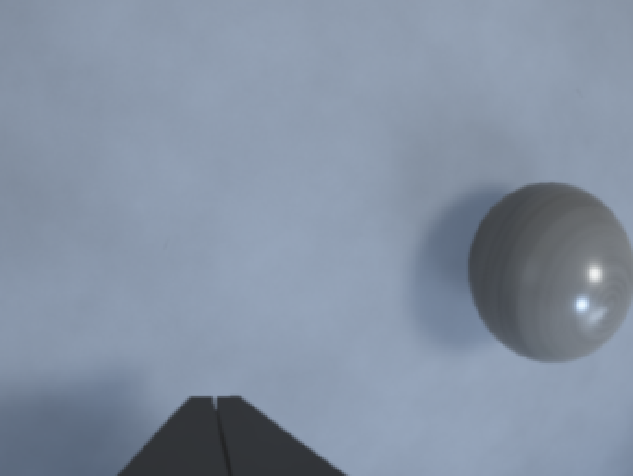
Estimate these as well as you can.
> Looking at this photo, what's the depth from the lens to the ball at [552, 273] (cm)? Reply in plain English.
Looks like 17.1 cm.
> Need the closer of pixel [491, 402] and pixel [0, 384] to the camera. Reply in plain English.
Pixel [0, 384], by the look of it.
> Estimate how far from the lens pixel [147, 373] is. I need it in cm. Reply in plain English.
Somewhere near 20.4 cm.
